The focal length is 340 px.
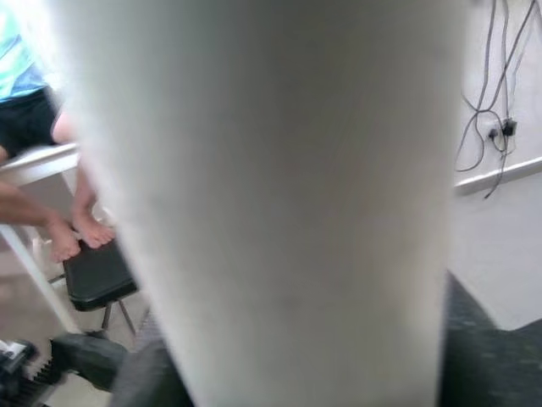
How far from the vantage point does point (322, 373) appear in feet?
0.204

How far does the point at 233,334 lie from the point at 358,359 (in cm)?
2.3

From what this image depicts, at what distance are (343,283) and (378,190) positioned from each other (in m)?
0.016

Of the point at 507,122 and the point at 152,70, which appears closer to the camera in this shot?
the point at 152,70

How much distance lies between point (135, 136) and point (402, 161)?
3.8 cm

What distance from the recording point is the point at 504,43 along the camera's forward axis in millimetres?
1154

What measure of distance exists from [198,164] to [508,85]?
4.982 ft

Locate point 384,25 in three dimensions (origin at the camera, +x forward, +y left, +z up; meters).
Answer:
(0.044, -0.014, 0.022)

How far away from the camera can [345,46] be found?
44 millimetres

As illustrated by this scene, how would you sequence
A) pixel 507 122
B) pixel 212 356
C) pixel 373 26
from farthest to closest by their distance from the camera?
pixel 507 122 > pixel 212 356 > pixel 373 26

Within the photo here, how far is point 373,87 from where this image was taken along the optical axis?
46 mm

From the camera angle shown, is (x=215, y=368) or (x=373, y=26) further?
(x=215, y=368)

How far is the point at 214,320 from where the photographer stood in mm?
60

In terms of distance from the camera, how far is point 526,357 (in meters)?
0.063

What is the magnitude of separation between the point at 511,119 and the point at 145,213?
5.195 feet

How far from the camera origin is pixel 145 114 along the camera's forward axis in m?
0.046

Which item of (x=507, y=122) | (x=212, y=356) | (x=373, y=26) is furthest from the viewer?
(x=507, y=122)

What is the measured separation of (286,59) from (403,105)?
1.7 cm

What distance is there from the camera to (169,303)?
62mm

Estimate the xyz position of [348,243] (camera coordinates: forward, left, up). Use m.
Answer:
(0.053, -0.011, -0.006)

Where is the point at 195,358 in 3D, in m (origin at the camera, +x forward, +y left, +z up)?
(0.065, 0.015, -0.029)

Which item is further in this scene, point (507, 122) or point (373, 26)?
point (507, 122)

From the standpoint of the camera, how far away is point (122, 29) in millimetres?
42
